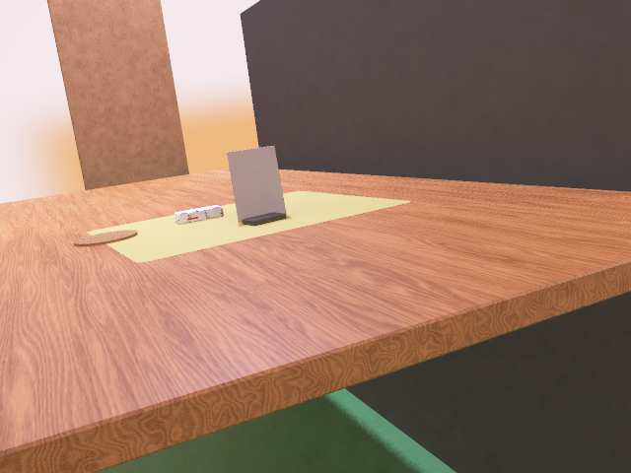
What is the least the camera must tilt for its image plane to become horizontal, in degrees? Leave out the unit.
79
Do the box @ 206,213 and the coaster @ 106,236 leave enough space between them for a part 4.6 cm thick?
Yes.
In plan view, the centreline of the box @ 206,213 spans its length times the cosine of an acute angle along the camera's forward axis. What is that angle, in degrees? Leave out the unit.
67
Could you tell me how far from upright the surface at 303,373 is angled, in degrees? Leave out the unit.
0
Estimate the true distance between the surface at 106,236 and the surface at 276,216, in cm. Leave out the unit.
28.1
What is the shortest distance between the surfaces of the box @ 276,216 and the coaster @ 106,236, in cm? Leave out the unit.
17.9
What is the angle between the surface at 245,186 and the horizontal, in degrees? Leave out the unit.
73
